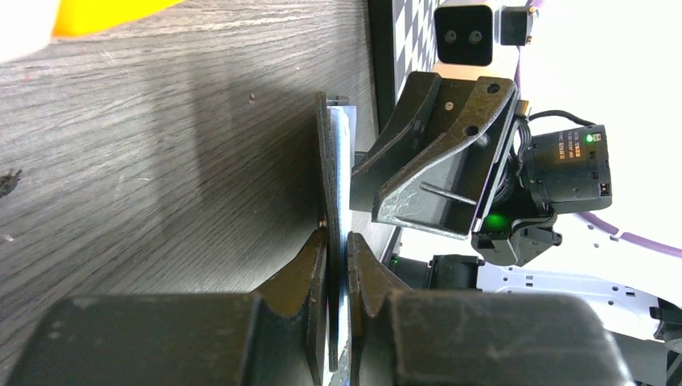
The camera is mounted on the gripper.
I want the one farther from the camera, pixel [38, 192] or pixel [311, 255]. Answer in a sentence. From the camera's viewpoint, the farther of pixel [38, 192] and pixel [311, 255] is pixel [311, 255].
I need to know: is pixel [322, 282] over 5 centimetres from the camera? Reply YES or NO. YES.
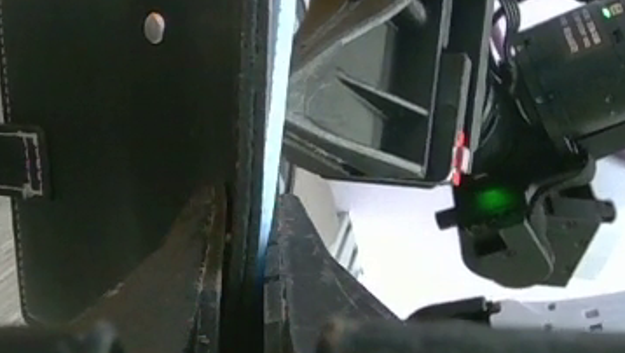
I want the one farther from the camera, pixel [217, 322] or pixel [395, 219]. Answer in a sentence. From the camera's viewpoint, the farther of pixel [217, 322] and pixel [395, 219] is pixel [395, 219].
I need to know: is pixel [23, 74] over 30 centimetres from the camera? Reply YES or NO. NO.
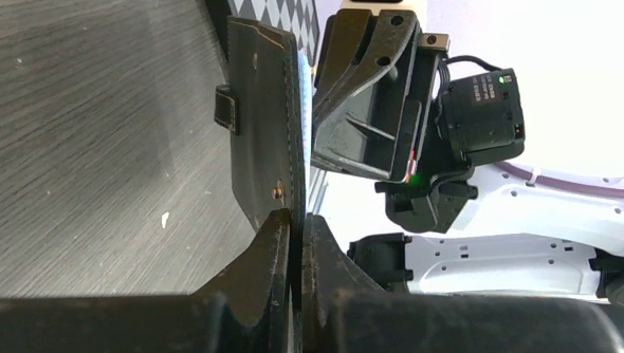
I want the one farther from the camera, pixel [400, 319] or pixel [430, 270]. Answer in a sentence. From the camera's viewpoint, the farther of pixel [400, 319] and pixel [430, 270] is pixel [430, 270].
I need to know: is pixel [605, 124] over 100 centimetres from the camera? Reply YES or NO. NO.
